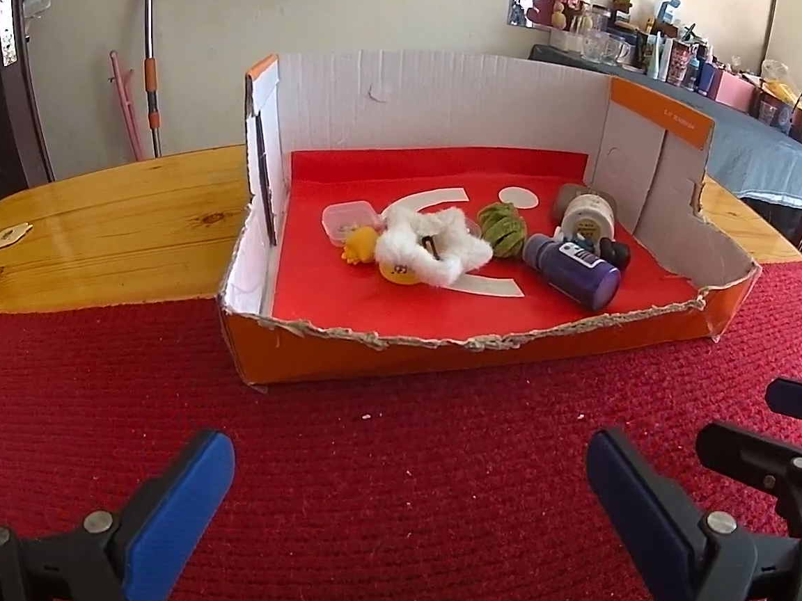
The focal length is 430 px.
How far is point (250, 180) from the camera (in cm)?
20.6
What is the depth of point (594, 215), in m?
0.252
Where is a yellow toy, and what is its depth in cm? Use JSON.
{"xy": [359, 245], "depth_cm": 23.9}
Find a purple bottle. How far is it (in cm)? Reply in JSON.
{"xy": [580, 274], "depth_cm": 21.6}
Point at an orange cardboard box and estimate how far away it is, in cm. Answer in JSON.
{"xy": [634, 142], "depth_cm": 29.0}
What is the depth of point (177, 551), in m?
0.071
